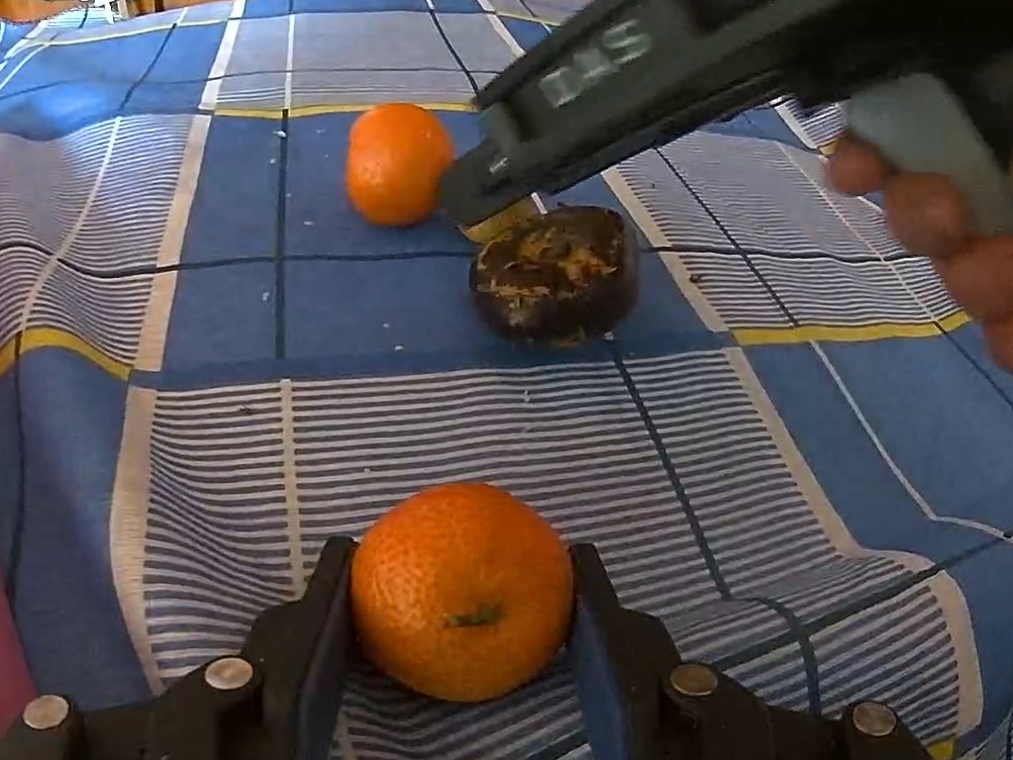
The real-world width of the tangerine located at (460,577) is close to 1.5 inches.
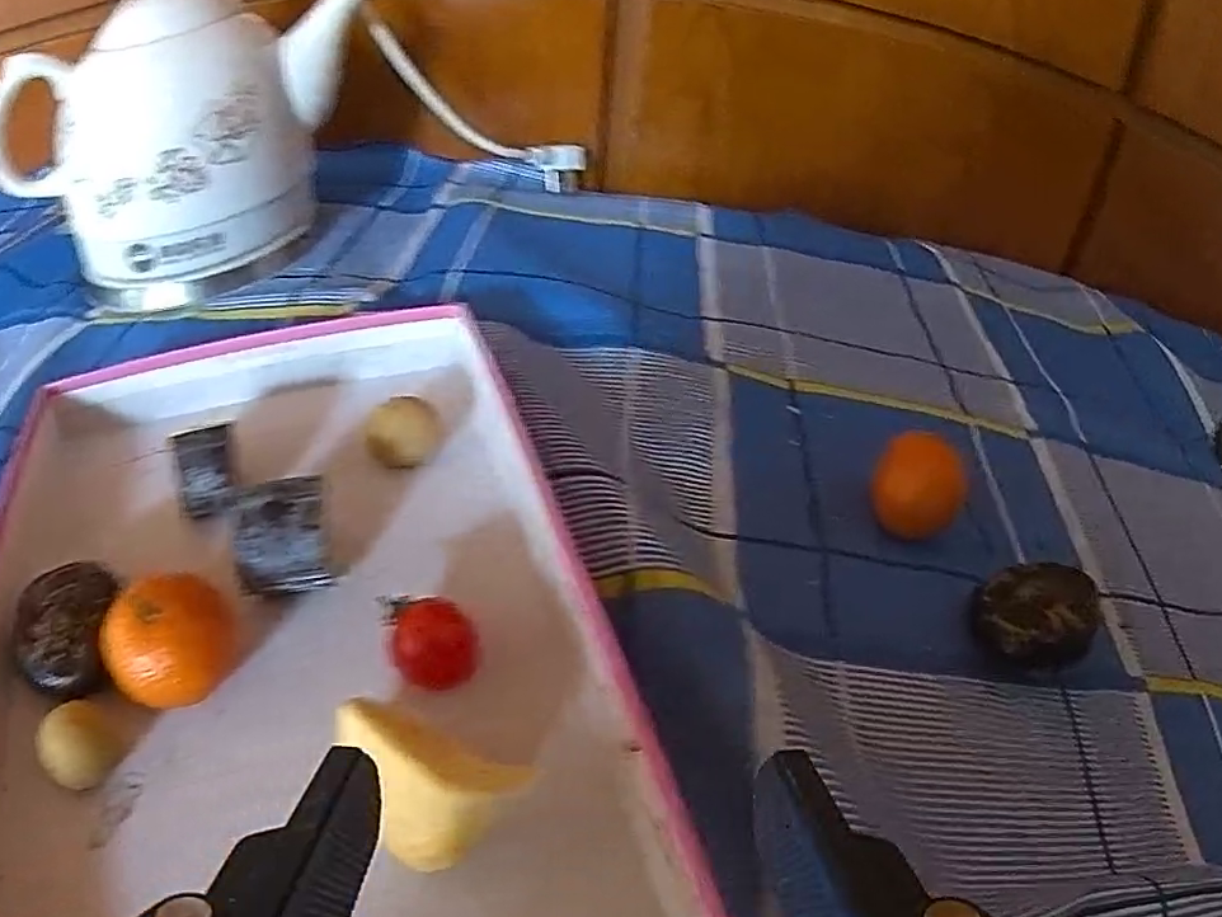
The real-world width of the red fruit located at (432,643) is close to 1.0 inches.
